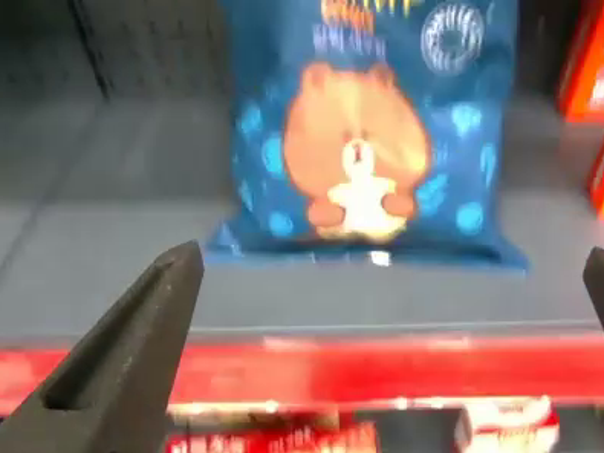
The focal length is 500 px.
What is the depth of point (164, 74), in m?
0.467
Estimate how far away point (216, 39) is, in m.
0.446
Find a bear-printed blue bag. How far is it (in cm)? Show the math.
Position in the image: (375, 77)
Edges: (233, 133), (500, 133)
Span in the image = 500 - 233 = 267 px
True span ≈ 15.4 cm
Depth = focal length × true span / span in the image = 500 × 15.4 / 267 = 28.8 cm
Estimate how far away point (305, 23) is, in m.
0.252
